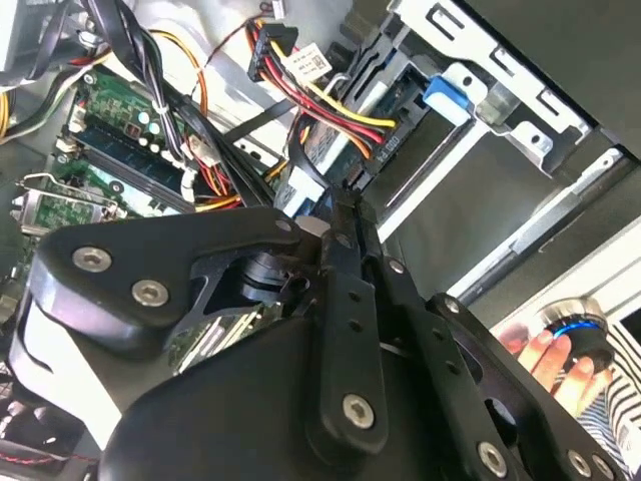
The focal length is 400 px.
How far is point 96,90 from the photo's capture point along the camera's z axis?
0.281 m

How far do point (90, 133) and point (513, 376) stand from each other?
298 millimetres

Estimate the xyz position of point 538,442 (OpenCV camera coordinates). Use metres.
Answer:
(0.046, 0.043, 0.083)

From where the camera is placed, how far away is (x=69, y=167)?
1.024ft

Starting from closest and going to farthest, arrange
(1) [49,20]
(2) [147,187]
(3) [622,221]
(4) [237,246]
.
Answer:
(4) [237,246] → (3) [622,221] → (1) [49,20] → (2) [147,187]

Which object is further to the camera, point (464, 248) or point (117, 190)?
point (117, 190)

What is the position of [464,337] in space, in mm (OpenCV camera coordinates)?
(40, 27, 108)

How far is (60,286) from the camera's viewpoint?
2.53 inches

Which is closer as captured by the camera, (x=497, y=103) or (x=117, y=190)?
(x=497, y=103)

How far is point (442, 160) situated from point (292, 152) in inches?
2.39

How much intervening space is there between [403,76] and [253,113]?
0.578 feet

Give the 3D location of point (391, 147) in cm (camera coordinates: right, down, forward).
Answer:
(2.7, -3.3, 14.6)

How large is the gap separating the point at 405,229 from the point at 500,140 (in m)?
0.090

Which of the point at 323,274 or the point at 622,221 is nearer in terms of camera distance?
the point at 323,274

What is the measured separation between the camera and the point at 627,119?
0.421ft

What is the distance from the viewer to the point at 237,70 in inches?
11.28

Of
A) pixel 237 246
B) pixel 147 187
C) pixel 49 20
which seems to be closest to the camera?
pixel 237 246

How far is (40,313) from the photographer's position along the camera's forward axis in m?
0.068

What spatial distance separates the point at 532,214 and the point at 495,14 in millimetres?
84

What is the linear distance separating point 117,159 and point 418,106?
22.2 cm

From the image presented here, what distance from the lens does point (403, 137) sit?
145mm

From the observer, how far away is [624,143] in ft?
0.436

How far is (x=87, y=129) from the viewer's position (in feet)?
0.920
